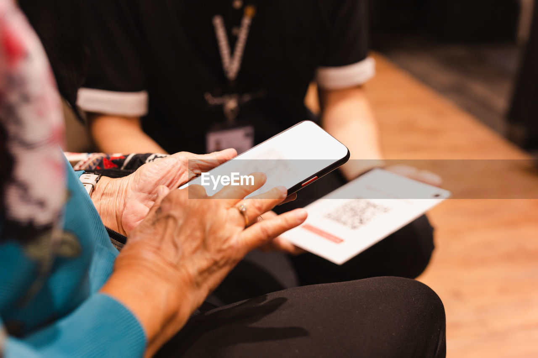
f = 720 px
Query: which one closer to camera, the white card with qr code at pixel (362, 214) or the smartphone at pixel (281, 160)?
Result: The smartphone.
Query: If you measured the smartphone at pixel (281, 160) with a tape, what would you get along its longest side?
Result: Approximately 0.148 metres.
